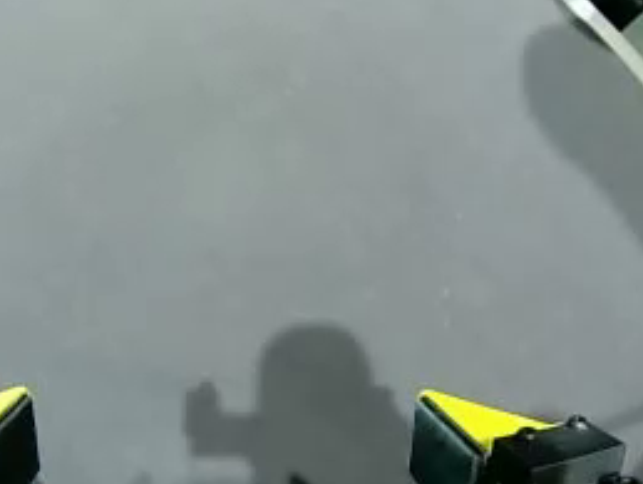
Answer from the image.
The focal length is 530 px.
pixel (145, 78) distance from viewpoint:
380 mm
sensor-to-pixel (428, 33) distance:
417 mm
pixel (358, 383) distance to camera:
331 mm
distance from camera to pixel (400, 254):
358 mm
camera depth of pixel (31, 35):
383 mm
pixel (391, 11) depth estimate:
420 mm
